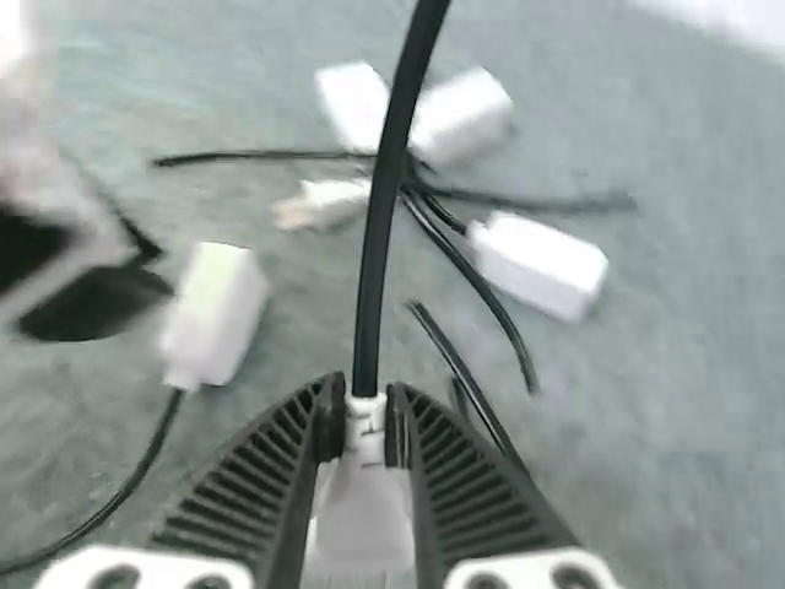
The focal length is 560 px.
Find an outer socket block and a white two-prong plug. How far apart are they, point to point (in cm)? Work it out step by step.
Outer socket block: pixel (540, 264), depth ≈ 24.0 cm
White two-prong plug: pixel (358, 497), depth ≈ 12.9 cm
Gap across the image ≈ 9.3 cm
Depth gap = 24.0 − 12.9 = 11.1 cm
Straight-line distance = √(gap across the image² + depth gap²) = √(9.3² + 11.1²) = 14.5 cm
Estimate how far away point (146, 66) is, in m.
0.325
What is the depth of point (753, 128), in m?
0.329
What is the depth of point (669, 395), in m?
0.236
